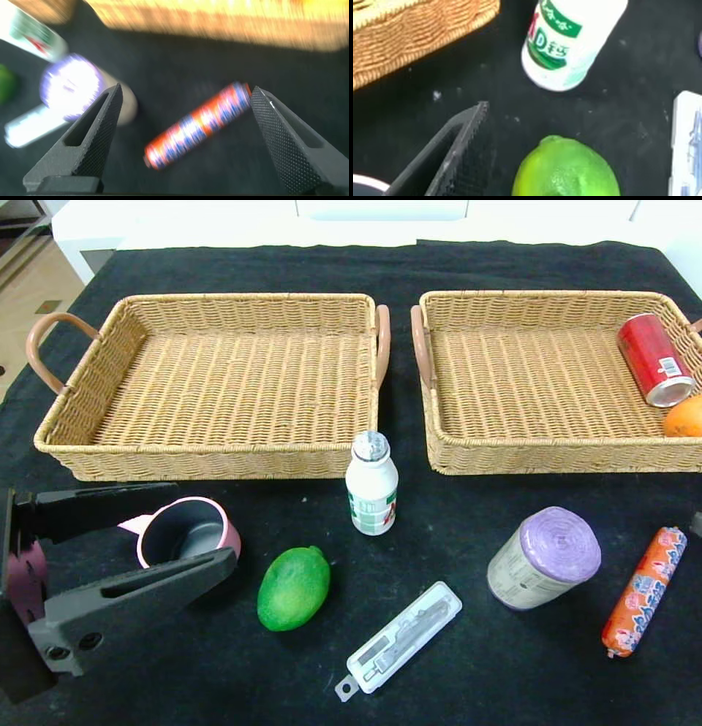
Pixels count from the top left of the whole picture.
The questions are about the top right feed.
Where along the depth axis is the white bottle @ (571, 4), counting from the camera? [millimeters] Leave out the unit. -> 256
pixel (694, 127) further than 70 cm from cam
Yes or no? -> no
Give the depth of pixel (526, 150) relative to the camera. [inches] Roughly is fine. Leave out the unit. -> 12
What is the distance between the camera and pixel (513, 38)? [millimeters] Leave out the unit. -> 354
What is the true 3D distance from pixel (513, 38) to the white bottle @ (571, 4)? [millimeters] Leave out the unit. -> 104
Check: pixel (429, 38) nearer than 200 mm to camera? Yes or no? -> no
